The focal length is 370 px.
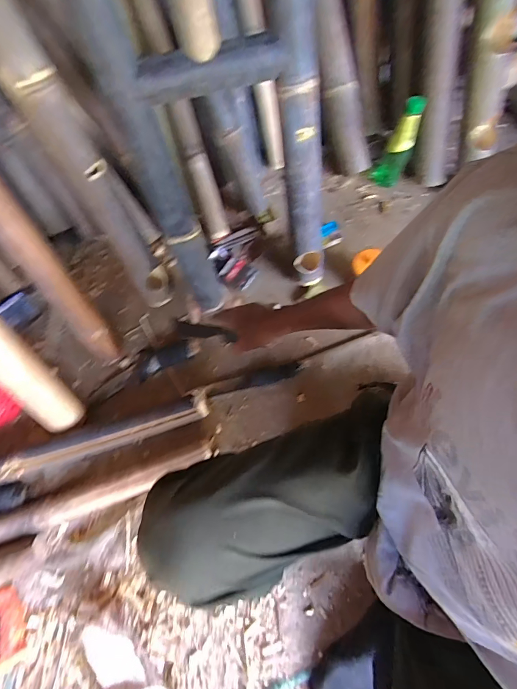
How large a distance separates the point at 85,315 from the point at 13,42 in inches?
16.15

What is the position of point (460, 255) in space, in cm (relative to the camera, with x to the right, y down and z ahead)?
(13.5, -5.9, 25.0)

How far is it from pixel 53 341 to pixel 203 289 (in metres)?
0.364

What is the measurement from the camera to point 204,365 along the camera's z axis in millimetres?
818

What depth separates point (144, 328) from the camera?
2.753 ft

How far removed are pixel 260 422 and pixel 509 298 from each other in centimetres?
60.0

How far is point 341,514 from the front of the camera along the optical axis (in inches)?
15.56

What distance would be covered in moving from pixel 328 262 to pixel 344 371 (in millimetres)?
274

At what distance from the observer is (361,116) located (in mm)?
892

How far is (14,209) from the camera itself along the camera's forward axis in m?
0.562

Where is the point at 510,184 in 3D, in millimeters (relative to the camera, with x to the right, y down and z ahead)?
(141, -90, 209)

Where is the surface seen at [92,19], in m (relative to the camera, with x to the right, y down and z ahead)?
(-0.203, -0.398, 0.458)

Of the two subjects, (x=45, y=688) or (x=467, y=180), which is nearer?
(x=467, y=180)

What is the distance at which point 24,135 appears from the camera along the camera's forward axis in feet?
2.417

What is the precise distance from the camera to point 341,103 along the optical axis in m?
0.840

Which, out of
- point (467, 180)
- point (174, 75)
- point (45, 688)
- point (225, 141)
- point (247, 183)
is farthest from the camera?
point (247, 183)

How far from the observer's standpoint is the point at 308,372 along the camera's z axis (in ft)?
2.617

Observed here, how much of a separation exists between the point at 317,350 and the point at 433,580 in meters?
0.513

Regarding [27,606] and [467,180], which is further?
[27,606]

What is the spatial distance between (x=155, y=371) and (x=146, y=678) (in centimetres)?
52.2

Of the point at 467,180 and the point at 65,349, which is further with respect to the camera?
the point at 65,349

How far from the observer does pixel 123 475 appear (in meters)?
0.709

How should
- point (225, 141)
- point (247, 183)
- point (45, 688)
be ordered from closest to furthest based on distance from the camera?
point (45, 688) < point (225, 141) < point (247, 183)
